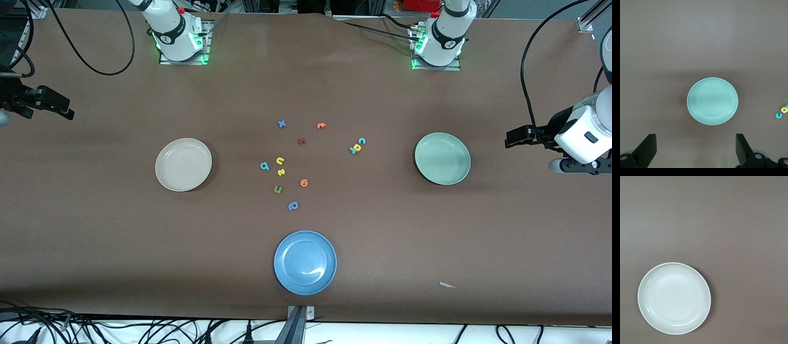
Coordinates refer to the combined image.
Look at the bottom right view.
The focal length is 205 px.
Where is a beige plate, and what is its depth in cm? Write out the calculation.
Location: (674, 298)
Edges: (637, 298), (711, 298)
Size in the image = 711 - 637 = 74 px
True size: about 20.0 cm
Depth = focal length * true size / size in the image = 205 * 20.0 / 74 = 55.4 cm
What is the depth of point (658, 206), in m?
0.53
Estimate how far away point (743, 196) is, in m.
0.53
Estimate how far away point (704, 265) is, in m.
0.56
